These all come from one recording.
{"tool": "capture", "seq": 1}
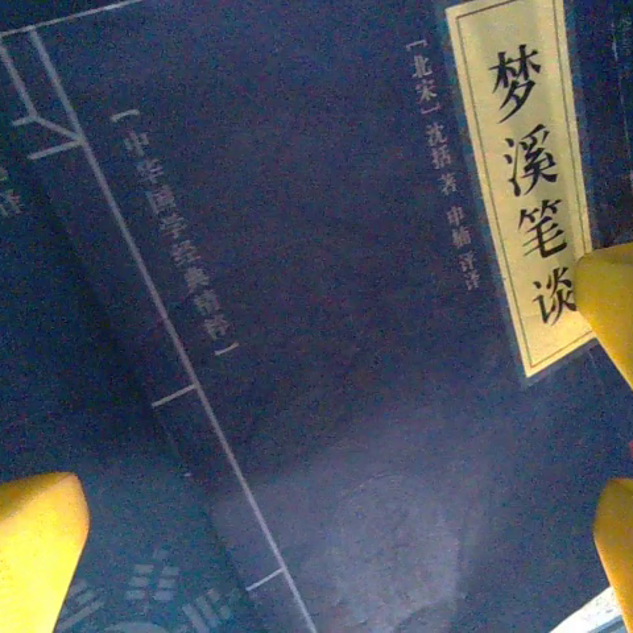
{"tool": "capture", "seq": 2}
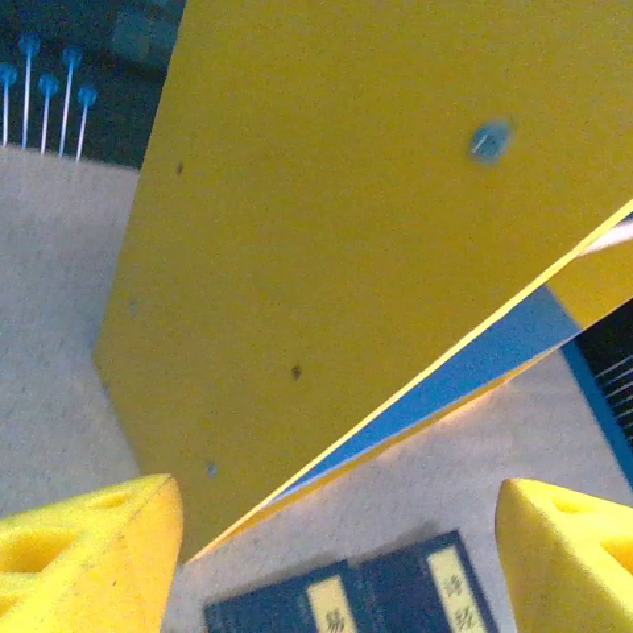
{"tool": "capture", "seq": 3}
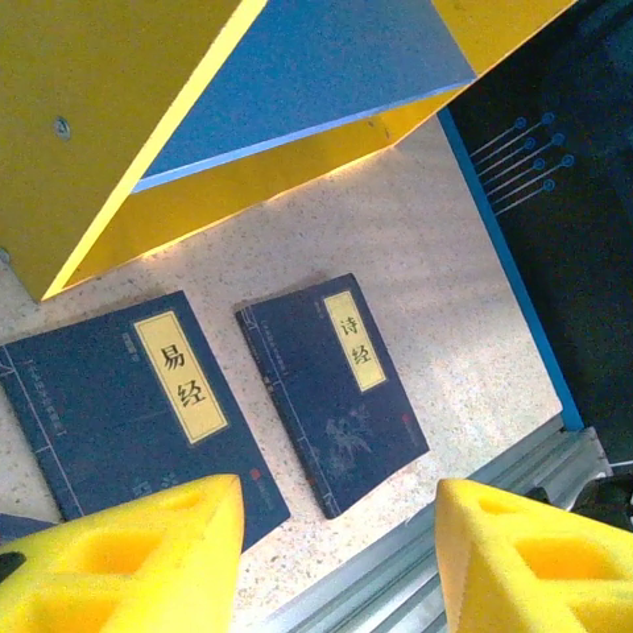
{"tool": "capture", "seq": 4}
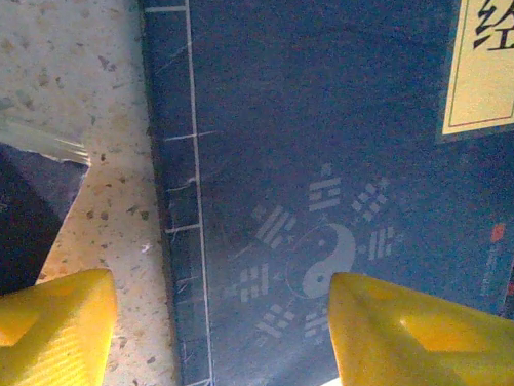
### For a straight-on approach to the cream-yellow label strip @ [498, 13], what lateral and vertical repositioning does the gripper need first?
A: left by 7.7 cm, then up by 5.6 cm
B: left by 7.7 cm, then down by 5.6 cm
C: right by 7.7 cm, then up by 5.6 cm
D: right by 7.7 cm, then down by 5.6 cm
C

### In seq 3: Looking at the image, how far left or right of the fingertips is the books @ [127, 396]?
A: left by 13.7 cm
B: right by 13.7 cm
A

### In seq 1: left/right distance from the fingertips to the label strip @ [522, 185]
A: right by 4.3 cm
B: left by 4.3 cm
A

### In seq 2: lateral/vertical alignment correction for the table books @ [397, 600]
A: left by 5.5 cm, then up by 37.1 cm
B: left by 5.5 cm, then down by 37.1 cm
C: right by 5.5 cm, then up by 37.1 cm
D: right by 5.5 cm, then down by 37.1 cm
D

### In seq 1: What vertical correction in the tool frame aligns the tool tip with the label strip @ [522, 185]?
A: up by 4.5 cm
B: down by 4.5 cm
A

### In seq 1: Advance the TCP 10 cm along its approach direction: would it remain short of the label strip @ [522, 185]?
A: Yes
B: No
B

